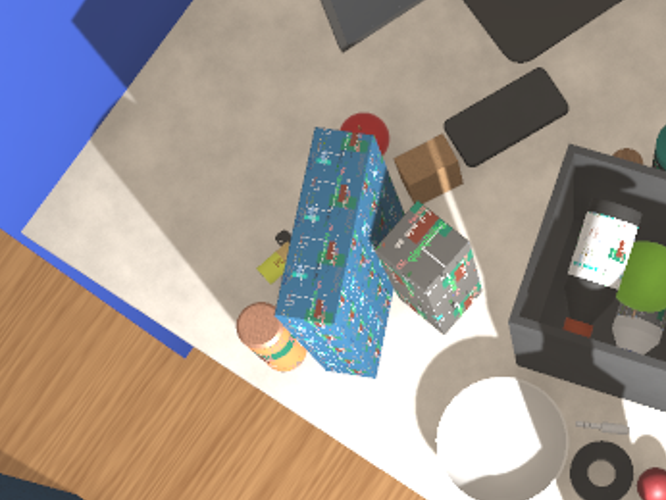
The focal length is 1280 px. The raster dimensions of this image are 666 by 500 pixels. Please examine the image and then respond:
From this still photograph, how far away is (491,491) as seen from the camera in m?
1.436

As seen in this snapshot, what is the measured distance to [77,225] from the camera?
5.361ft

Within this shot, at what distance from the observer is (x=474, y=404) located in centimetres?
146.6

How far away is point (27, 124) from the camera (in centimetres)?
153.6

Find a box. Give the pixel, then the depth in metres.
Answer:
[430, 170], 1.490 metres

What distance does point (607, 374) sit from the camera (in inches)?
53.11

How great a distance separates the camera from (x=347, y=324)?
4.290 ft

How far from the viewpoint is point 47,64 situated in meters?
1.506

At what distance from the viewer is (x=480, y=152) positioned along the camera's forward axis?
156.0 centimetres

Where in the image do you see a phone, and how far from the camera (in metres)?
(505, 118), 1.568 metres
